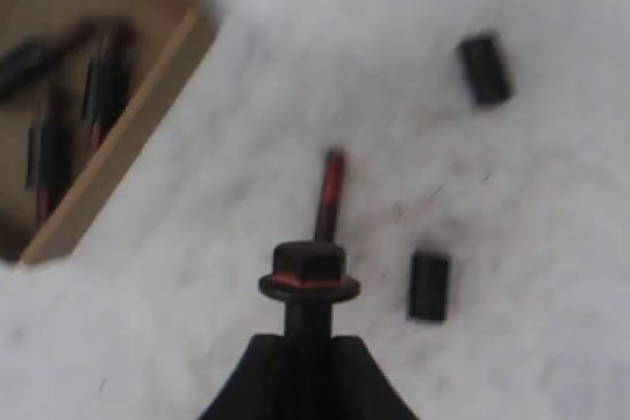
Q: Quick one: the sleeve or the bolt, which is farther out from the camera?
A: The sleeve
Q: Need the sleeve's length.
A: 32 millimetres
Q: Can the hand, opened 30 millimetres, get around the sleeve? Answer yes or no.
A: Yes
